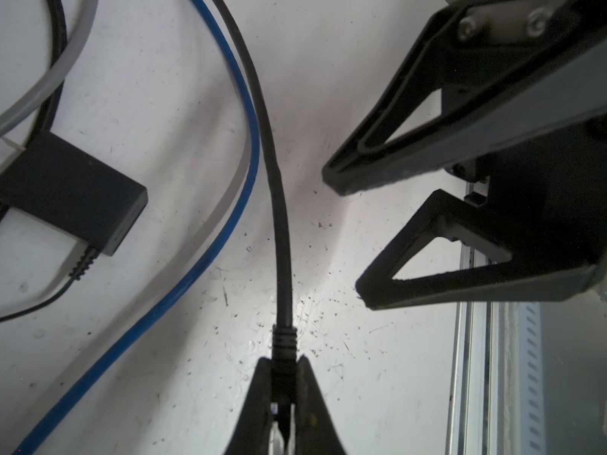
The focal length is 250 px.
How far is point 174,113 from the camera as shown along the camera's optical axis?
0.534ft

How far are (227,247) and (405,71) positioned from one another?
0.416 feet

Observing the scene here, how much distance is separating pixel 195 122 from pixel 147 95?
0.032 m

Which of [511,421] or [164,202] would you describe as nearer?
[164,202]

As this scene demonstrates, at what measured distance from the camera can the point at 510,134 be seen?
68 mm

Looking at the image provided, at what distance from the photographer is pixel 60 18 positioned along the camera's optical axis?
5.36 inches

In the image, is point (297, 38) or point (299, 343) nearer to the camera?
point (299, 343)

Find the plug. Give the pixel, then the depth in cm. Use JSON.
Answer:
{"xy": [284, 340], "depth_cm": 9.0}

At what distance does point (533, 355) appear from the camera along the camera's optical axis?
29.3 cm

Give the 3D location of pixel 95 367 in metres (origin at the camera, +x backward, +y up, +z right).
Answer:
(-0.114, -0.062, -0.099)

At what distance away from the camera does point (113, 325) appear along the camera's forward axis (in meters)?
0.124

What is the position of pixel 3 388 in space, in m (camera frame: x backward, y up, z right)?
(-0.100, -0.065, -0.130)

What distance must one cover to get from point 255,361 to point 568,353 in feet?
1.253

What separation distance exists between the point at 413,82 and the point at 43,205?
0.156 metres

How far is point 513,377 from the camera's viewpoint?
0.881 feet

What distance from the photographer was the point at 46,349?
0.359 ft

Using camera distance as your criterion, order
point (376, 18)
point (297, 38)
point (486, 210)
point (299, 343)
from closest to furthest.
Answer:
1. point (486, 210)
2. point (299, 343)
3. point (297, 38)
4. point (376, 18)

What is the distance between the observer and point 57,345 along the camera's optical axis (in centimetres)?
11.2
